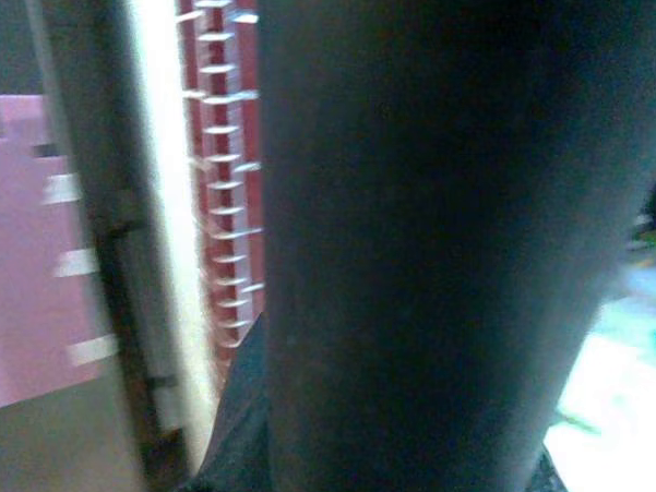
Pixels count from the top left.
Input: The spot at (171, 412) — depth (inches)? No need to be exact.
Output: 34 in
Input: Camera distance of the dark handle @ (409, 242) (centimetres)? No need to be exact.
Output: 5 cm
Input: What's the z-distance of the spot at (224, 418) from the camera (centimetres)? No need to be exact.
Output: 7 cm
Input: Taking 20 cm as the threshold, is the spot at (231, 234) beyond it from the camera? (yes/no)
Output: yes
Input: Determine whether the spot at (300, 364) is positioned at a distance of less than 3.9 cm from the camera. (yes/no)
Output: no
